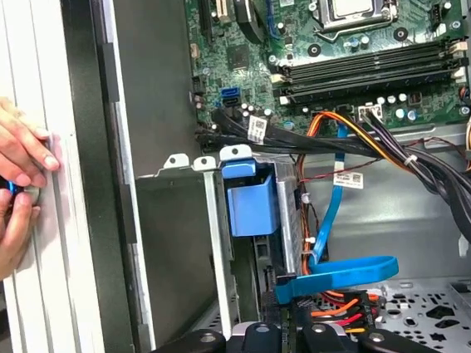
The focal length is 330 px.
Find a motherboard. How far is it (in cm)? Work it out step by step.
Location: (287, 49)
Edge pixels: (191, 54), (466, 54)
Apparent span = 466 - 191 = 275 px
Physical span ≈ 24.3 cm
Distance from the camera = focal length × physical span / apparent span = 330 × 24.3 / 275 = 29.2 cm
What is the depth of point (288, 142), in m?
0.243
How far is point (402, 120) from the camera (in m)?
0.286
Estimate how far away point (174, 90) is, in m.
0.281
